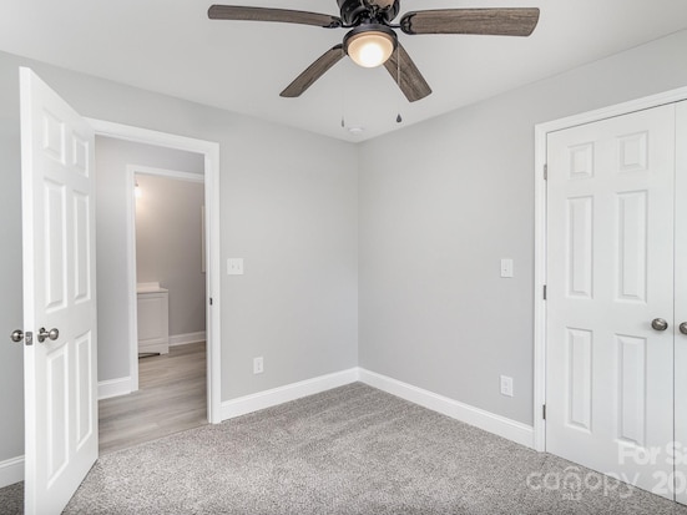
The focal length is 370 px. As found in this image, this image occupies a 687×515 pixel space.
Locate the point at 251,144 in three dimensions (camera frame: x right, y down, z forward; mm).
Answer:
(-752, -926, 3048)

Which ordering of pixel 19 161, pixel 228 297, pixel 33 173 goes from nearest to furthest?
pixel 33 173 → pixel 19 161 → pixel 228 297

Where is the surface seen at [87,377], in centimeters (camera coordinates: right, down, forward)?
(-148, 69, 217)

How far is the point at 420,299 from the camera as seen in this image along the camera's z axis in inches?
124

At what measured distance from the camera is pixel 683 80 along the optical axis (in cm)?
185

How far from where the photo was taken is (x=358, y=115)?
116 inches

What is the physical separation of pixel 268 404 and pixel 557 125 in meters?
2.96

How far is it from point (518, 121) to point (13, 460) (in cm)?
368

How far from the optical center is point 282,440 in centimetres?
256

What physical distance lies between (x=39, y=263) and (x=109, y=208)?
1.97 m

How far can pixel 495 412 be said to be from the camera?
264cm

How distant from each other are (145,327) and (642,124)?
16.5 ft

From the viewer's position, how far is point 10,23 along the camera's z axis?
5.94 ft

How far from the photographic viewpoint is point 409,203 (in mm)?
3232

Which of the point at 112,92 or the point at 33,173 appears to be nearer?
the point at 33,173

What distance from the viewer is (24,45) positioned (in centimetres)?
201

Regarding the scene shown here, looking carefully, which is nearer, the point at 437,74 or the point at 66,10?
the point at 66,10

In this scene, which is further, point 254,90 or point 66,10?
point 254,90

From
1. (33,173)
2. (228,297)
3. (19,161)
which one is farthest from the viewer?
(228,297)

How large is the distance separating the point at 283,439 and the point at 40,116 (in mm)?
2295

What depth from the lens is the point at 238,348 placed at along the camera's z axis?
299 cm

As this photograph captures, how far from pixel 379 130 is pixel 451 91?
0.91 meters

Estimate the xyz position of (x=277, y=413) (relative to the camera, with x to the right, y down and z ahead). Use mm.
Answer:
(-532, 1255, 3009)
